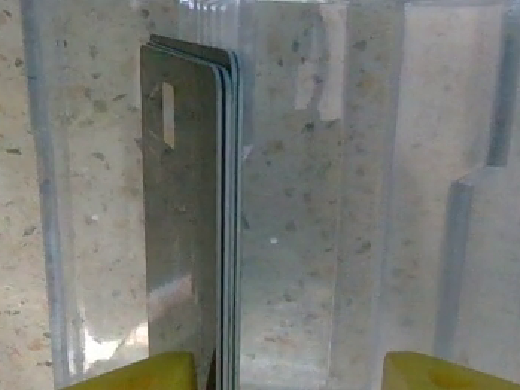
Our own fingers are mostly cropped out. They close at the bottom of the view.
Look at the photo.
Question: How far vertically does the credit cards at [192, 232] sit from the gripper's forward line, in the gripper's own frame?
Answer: up 2 cm

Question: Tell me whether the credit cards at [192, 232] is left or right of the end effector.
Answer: left

